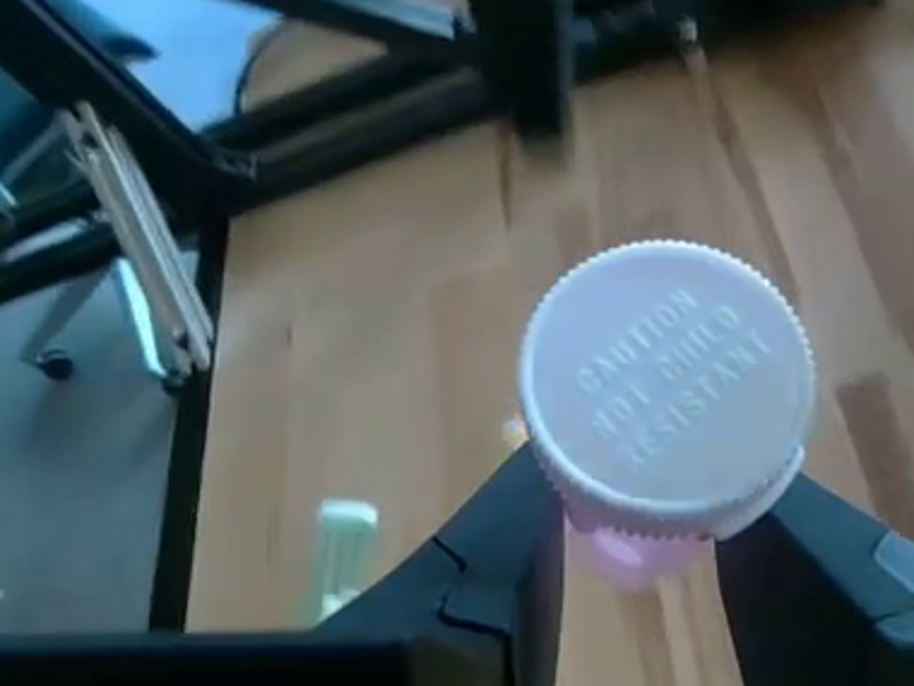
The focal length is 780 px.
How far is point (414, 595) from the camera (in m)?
0.063
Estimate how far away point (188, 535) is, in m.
0.389
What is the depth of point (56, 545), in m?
1.527
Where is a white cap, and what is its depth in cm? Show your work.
Pixel: (667, 369)
Endpoints: (662, 536), (671, 242)
Apparent size = sqrt((671 - 662)^2 + (536 - 242)^2) = 294 px
Physical size: about 2.6 cm
Distance from the camera = focal length * physical size / apparent size = 780 * 2.6 / 294 = 6.9 cm
